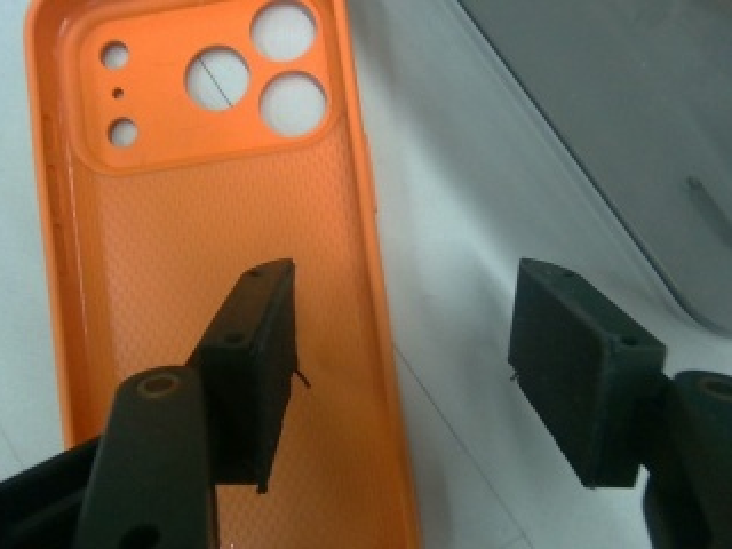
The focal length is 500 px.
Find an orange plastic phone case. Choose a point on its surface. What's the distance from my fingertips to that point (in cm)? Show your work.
Where the fingertips would meet: at (399, 311), depth ≈ 11.2 cm
Orange plastic phone case: at (220, 197), depth ≈ 12.1 cm
Forward = object depth − fingertip depth = 12.1 − 11.2 = 0.9 cm
Right of the fingertips ≈ -4.3 cm
Down from the fingertips ≈ -2.7 cm
Straight-line distance = √(forward² + right² + down²) = √(0.9² + (-4.3)² + (-2.7)²) = 5.2 cm
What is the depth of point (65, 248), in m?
0.119
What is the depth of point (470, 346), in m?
0.120
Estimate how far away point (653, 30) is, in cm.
12.0
